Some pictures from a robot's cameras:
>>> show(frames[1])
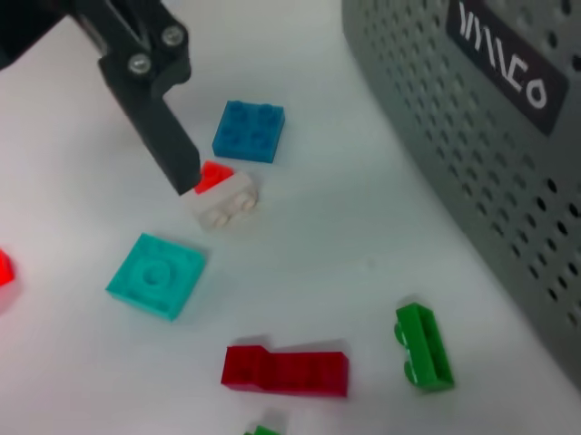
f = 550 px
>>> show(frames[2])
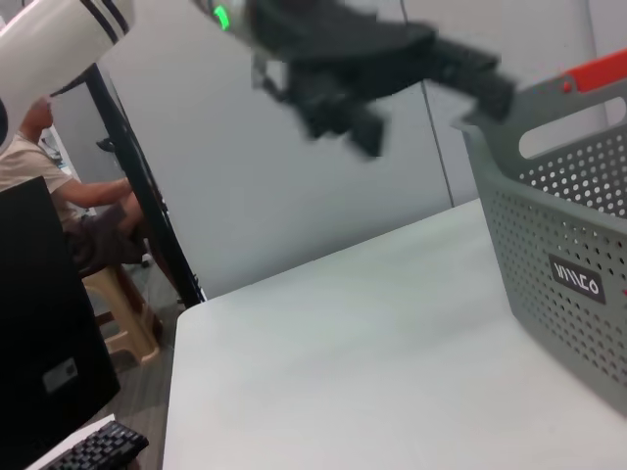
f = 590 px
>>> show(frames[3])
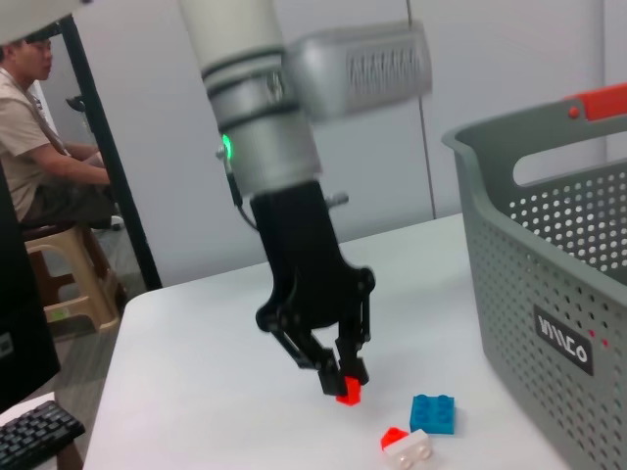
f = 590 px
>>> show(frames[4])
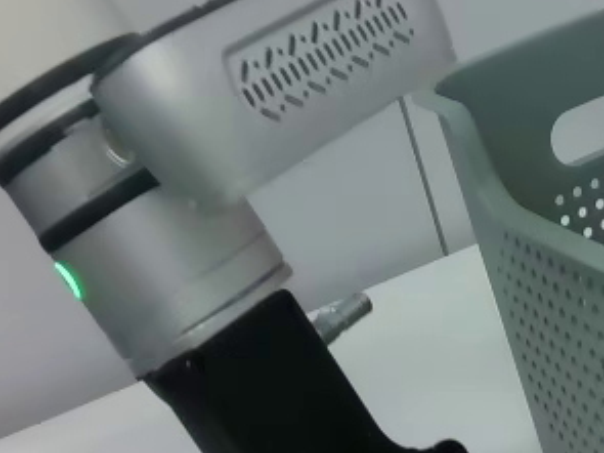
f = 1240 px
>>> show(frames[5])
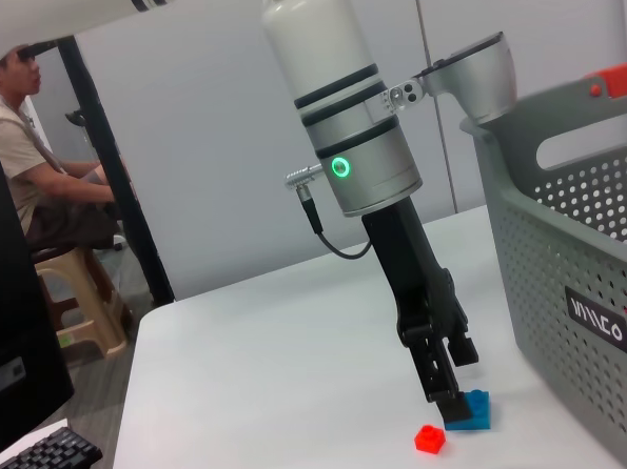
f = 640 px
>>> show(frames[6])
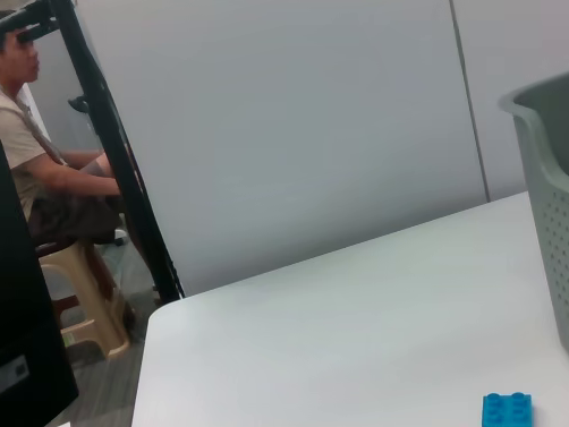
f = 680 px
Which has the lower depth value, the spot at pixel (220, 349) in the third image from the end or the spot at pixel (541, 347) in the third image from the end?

The spot at pixel (220, 349) in the third image from the end

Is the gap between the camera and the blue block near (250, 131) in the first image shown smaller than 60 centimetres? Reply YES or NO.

YES

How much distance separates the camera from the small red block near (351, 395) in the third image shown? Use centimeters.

43.4 centimetres

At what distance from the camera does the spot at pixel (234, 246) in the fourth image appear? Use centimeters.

36.0 centimetres

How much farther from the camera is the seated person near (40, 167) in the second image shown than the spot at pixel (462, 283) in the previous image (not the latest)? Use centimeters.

143.1 centimetres

